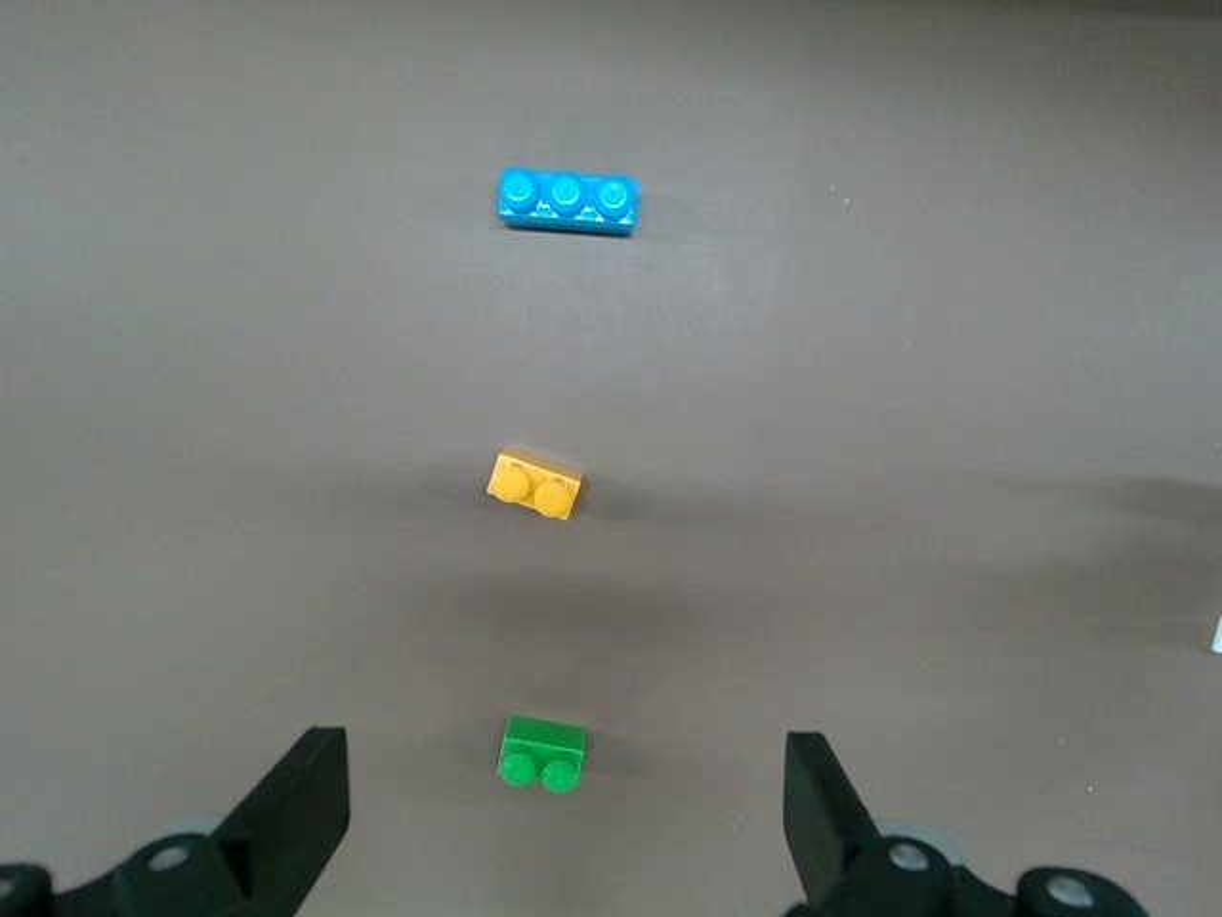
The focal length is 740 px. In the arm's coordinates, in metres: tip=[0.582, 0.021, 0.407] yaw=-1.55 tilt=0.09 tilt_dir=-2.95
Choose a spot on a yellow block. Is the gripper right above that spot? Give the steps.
Yellow block: at (527, 482)
Where the gripper would land: (595, 452)
Gap right in the image ≈ -0.047 m
Gap up in the image ≈ -0.013 m
Image right, in the arm's axes = (cos(yaw), sin(yaw)) = (cos(-1.55), sin(-1.55)) = (0.021, -1.000)
Image up, in the arm's axes = (-sin(yaw), cos(yaw)) = (1.000, 0.021)
Move = gap right × image right + gap up × image up = -0.047 × (0.021, -1.000) + (-0.013) × (1.000, 0.021) = (-0.014, 0.047) m
New position = tip + move = (0.582, 0.021) + (-0.014, 0.047) = (0.568, 0.068) m
Distance to move = √((-0.014)² + 0.047²) = 0.049 m
Lined up (within 0.02 m)? 0.049 ≥ 0.02, so no
